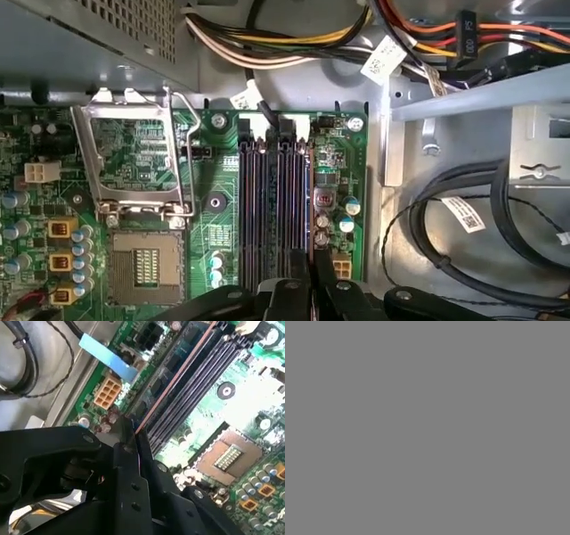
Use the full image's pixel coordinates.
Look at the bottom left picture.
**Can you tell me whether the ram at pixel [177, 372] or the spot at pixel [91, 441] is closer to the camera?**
The spot at pixel [91, 441]

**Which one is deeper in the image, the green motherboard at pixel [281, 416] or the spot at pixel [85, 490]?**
The green motherboard at pixel [281, 416]

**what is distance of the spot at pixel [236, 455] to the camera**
20.5 cm

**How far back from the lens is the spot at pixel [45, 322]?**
16.2 cm

